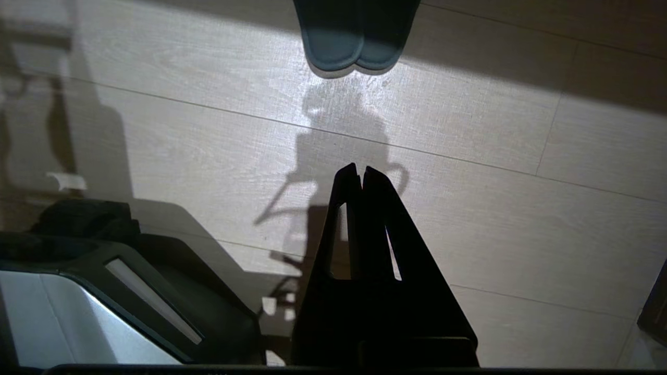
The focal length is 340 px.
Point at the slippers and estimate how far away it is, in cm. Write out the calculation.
Pixel: (356, 33)
Opposite edges: (301, 39), (407, 39)
Span in the image = 407 - 301 = 106 px
Physical span ~ 13.9 cm
Distance from the camera = focal length * physical span / span in the image = 340 * 13.9 / 106 = 44.6 cm
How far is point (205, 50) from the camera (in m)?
0.464
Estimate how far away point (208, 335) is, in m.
0.349
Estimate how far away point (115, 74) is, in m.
0.469
